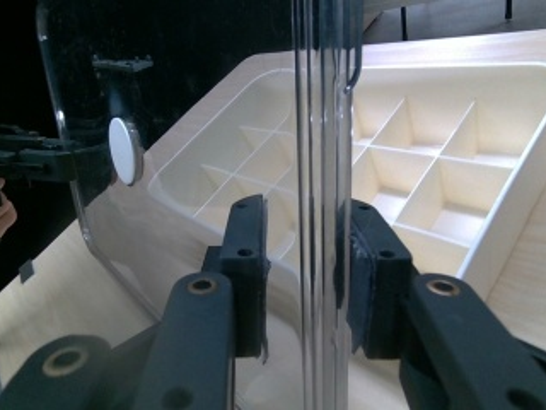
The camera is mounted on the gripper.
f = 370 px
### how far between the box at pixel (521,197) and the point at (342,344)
7.3 inches

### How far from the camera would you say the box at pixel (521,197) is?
8.6 inches

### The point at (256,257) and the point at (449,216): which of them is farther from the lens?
the point at (449,216)

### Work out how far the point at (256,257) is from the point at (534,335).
8.1 inches

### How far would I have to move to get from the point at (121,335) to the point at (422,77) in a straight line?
13.9 inches

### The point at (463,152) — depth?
11.4 inches

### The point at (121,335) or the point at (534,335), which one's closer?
the point at (534,335)

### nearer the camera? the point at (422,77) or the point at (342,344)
the point at (342,344)

